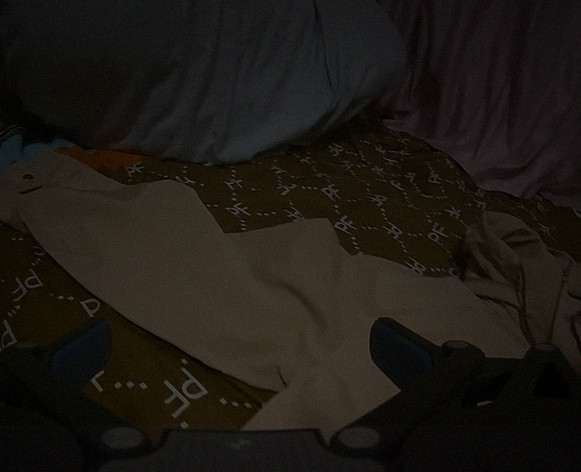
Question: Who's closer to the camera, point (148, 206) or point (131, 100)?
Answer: Point (148, 206).

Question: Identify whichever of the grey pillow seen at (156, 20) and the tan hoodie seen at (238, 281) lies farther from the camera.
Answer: The grey pillow.

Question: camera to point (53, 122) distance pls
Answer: 19.6 in.

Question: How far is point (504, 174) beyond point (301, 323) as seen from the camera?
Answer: 19.9 in.

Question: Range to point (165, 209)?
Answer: 16.2 in.

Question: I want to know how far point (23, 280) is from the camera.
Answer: 11.2 in.

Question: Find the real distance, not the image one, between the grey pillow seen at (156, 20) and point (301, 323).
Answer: 16.0 in.

